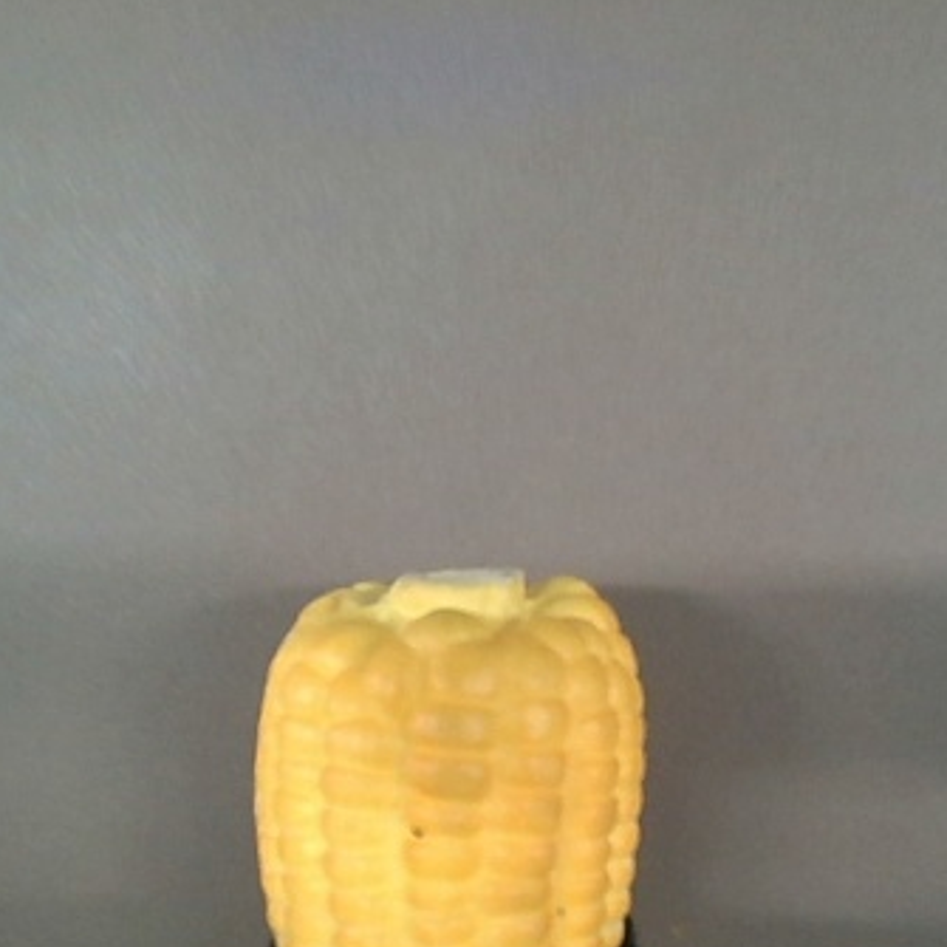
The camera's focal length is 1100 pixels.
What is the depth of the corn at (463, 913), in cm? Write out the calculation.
True size ≈ 4.4 cm
Edge pixels: (269, 913), (626, 913)
Size in the image = 626 - 269 = 357 px
Depth = focal length × true size / size in the image = 1100 × 4.4 / 357 = 13.6 cm
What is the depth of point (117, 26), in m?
0.163
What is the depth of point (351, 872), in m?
0.128
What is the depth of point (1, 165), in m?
0.167
